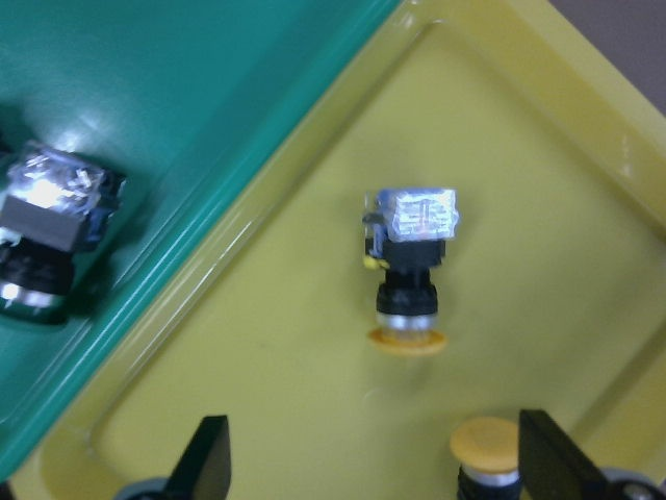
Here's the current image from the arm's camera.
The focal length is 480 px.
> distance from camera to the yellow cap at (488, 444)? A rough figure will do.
Around 23cm
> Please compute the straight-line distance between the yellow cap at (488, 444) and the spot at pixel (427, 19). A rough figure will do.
Around 21cm
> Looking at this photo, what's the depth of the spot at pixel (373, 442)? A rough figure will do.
Around 26cm
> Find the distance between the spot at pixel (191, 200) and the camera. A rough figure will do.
Around 22cm
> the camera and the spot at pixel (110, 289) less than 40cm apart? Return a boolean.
True
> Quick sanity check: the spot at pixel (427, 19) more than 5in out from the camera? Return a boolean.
True
